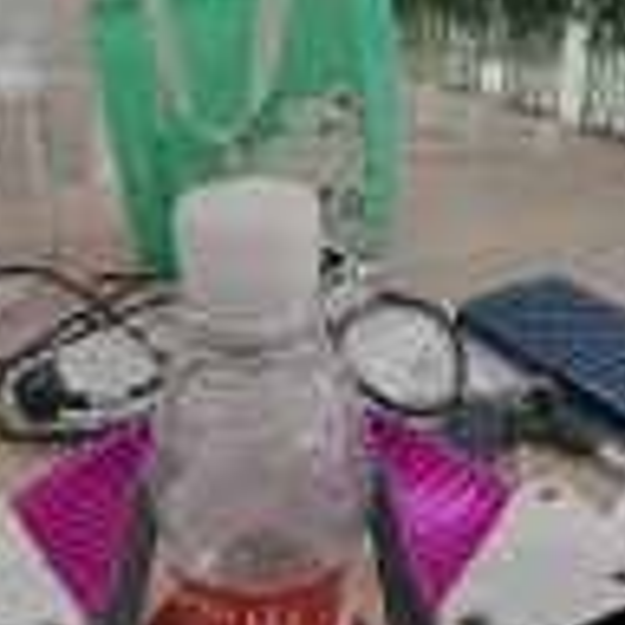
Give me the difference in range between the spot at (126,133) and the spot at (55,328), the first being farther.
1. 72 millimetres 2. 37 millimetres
1
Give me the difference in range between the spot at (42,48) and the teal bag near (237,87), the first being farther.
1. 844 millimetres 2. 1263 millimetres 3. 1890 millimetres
3
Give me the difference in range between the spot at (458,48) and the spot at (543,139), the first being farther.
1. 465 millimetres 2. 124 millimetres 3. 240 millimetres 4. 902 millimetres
4
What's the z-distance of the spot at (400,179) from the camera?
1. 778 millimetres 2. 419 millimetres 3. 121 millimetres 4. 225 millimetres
1
